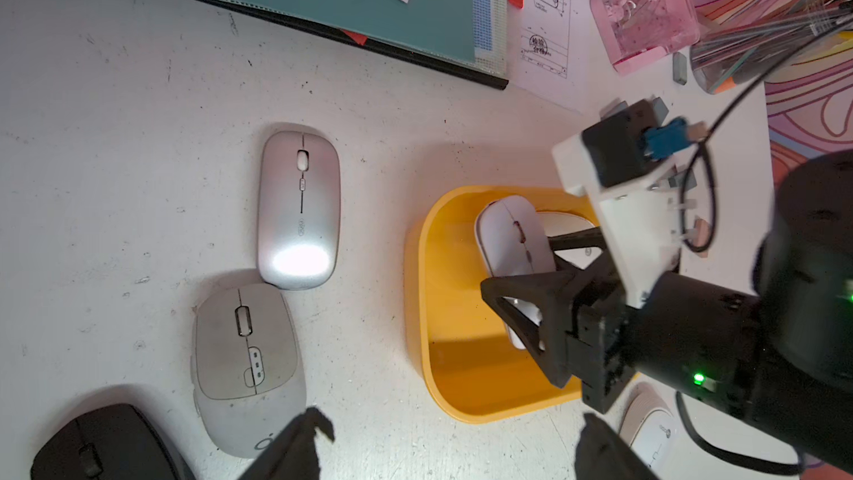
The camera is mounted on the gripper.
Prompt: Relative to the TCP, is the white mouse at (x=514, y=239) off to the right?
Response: Yes

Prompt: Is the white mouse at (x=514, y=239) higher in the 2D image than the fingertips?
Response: Yes

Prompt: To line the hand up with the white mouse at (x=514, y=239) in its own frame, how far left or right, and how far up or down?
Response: Right by 4.9 centimetres and down by 4.6 centimetres

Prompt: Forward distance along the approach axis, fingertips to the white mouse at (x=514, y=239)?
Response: 18.1 centimetres

